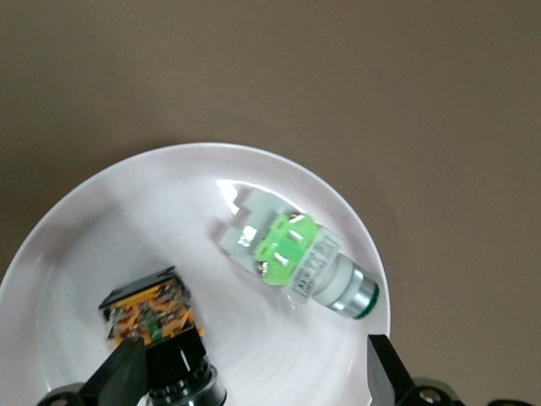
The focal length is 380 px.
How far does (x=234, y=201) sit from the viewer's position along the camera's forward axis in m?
0.188

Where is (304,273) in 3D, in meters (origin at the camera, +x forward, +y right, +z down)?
(0.173, 0.016, 0.033)

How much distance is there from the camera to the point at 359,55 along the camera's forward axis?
0.207 meters

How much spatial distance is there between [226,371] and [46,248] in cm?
10.5

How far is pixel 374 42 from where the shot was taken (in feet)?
0.684

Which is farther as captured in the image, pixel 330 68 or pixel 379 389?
pixel 330 68

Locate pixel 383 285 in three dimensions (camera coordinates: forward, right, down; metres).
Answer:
(0.194, 0.059, 0.043)

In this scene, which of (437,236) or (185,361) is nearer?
(185,361)

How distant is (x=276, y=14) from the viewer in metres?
0.194

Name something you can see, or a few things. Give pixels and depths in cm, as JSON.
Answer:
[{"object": "orange switch", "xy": [153, 320], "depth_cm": 16.1}, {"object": "green switch", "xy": [293, 256], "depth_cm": 17.2}]

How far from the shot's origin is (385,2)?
20.9 centimetres

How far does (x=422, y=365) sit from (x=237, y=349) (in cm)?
11.8

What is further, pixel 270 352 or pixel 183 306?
pixel 270 352

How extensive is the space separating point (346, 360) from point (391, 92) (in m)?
0.153

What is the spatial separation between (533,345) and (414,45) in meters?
0.215

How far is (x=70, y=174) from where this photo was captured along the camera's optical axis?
0.174m

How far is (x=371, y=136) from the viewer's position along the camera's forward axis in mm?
211

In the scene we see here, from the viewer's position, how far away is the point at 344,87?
205mm
